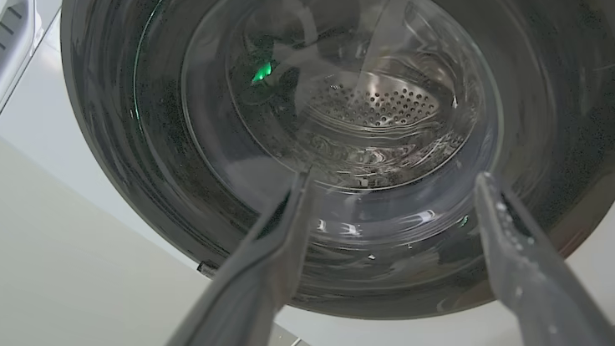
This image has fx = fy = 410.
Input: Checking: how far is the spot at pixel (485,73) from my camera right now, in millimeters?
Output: approx. 328 millimeters
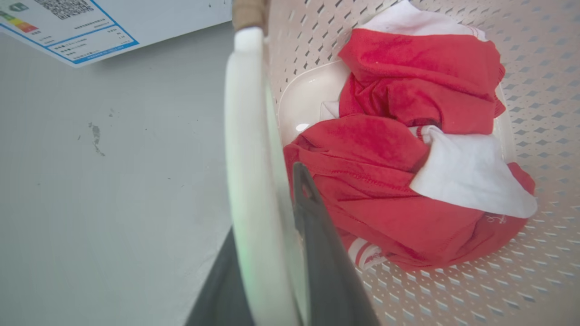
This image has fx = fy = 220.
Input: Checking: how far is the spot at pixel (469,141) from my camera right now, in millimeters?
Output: approx. 177 millimeters
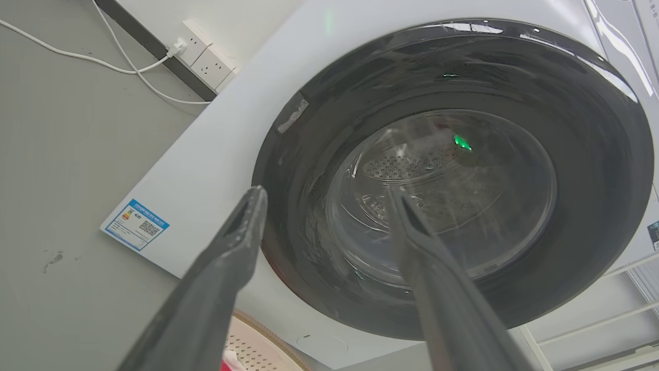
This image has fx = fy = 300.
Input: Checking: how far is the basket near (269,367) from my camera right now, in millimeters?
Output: approx. 564 millimeters
